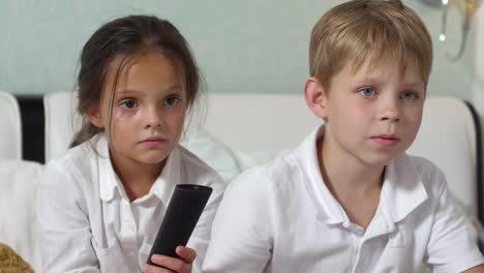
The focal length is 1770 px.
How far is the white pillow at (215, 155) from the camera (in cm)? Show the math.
Opposite edges: (187, 131), (238, 173)
Actual size ≈ 9.8 cm
Size in the image = √((238 - 187)² + (173 - 131)²) = 66 px
Depth = focal length · actual size / size in the image = 1770 · 9.8 / 66 = 262.8 cm
